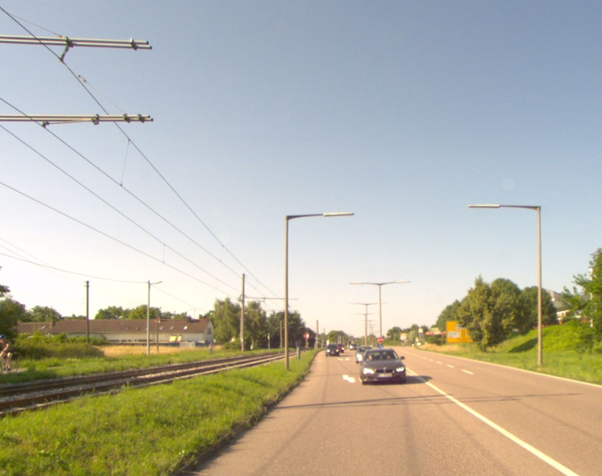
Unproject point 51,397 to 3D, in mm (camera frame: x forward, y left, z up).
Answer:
(11976, 6327, -4155)

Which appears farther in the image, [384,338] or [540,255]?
[384,338]

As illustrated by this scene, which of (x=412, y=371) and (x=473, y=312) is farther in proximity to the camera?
(x=473, y=312)

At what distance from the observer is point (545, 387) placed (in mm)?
13687

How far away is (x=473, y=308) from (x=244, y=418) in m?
49.6

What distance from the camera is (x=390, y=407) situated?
1116 centimetres

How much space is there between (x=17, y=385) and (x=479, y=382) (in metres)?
16.4

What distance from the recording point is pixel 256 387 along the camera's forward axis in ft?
46.8

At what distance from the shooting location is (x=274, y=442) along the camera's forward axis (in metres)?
7.76

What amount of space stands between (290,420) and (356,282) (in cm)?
4390

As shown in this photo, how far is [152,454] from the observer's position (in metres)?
6.08

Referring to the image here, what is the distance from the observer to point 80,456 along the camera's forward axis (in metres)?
5.37

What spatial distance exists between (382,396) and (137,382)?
8238 millimetres

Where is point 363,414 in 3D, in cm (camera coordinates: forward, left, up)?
(1045, -156, -430)

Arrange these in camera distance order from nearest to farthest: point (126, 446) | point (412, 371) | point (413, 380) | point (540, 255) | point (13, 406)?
point (126, 446) → point (13, 406) → point (413, 380) → point (540, 255) → point (412, 371)

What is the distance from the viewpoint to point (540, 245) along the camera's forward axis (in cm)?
2318

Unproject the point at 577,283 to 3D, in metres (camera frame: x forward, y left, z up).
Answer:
(40.87, -27.01, -4.07)

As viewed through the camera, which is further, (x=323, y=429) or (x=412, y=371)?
(x=412, y=371)

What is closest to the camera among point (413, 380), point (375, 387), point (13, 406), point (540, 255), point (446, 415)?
point (446, 415)

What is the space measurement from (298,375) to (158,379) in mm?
7413

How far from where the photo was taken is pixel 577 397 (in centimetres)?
1118

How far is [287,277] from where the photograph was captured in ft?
83.0

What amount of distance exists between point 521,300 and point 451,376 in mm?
54188
